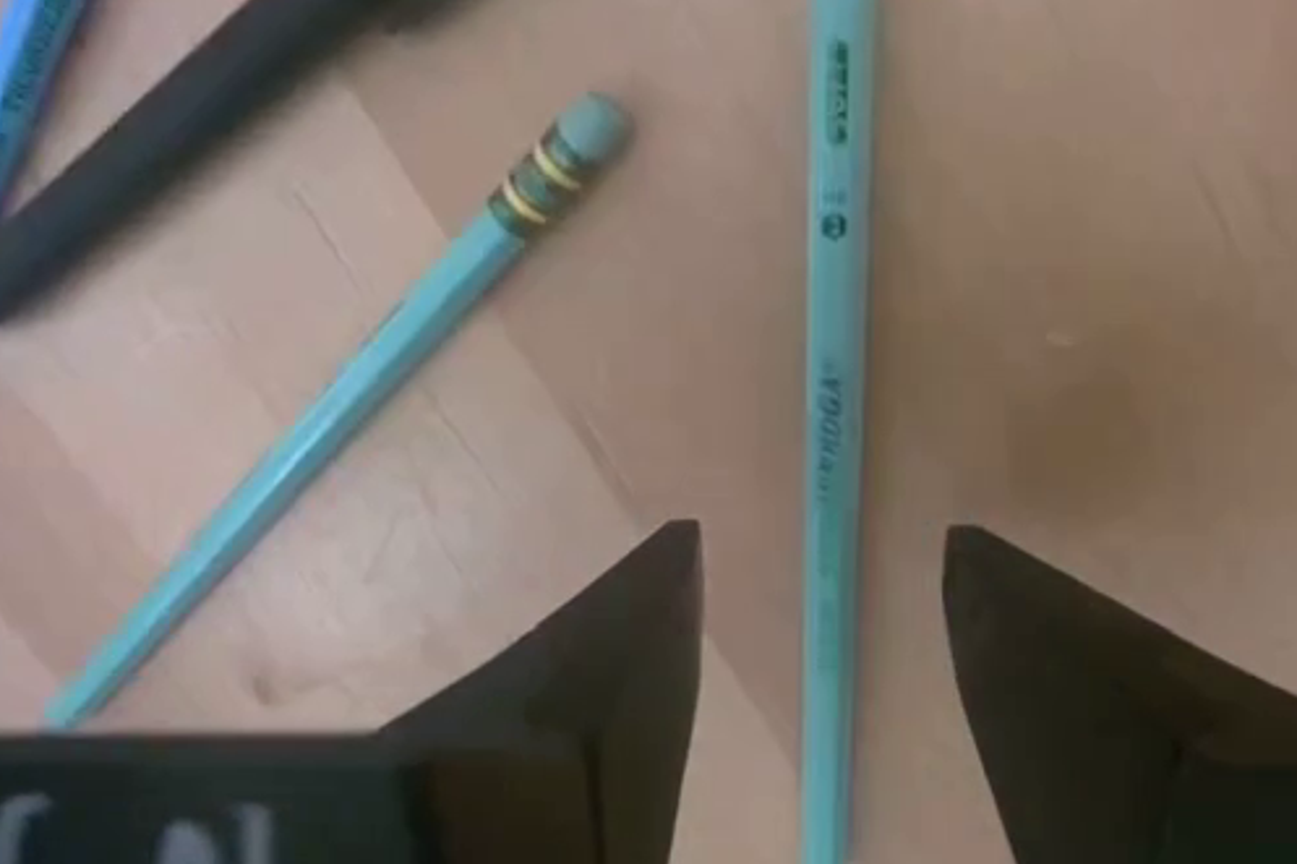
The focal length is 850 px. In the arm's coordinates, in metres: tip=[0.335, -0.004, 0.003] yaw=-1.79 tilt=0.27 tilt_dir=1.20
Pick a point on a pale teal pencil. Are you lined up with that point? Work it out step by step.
Pale teal pencil: pixel (536, 197)
Where the gripper would land: (845, 540)
Gap right in the picture ≈ -0.042 m
Gap up in the picture ≈ 0.047 m
Picture right, in the arm's axes = (cos(yaw), sin(yaw)) = (cos(-1.79), sin(-1.79)) = (-0.217, -0.976)
Picture up, in the arm's axes = (-sin(yaw), cos(yaw)) = (0.976, -0.217)
Move = gap right × picture right + gap up × picture up = -0.042 × (-0.217, -0.976) + 0.047 × (0.976, -0.217) = (0.055, 0.031) m
Target = tip + move = (0.335, -0.004) + (0.055, 0.031) = (0.390, 0.027) m
Length of the move = √(0.055² + 0.031²) = 0.063 m
Lined up (within 0.02 m)? 0.063 ≥ 0.02, so no
